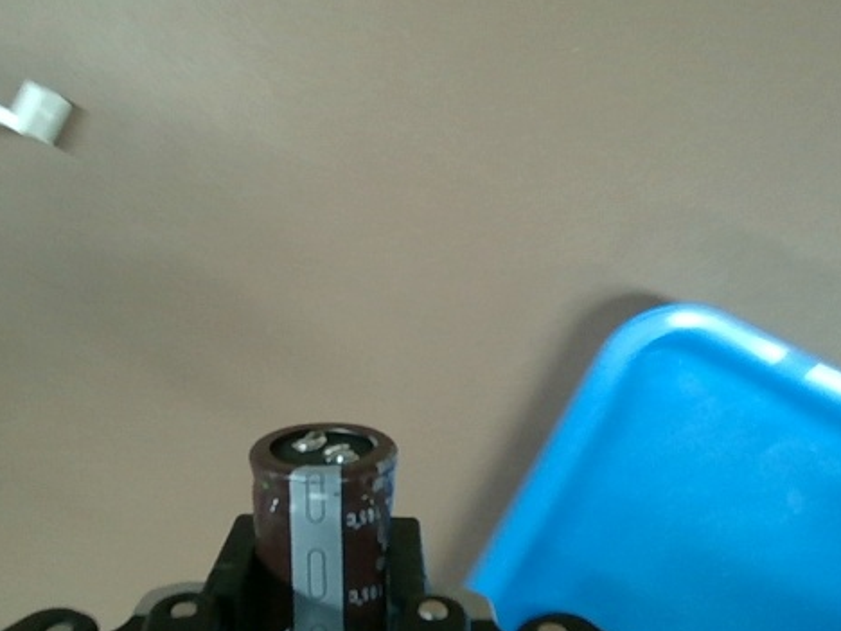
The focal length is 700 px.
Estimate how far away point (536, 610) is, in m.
0.363
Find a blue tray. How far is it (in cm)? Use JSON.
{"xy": [728, 502], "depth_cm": 34.4}
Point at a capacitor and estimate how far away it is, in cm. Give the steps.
Pixel: (324, 475)
Opposite edges: (270, 582), (385, 582)
Apparent size = 385 - 270 = 115 px
True size ≈ 2.2 cm
Distance from the camera = focal length * true size / apparent size = 700 * 2.2 / 115 = 13.4 cm
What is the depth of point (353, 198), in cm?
35.5
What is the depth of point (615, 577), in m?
0.355
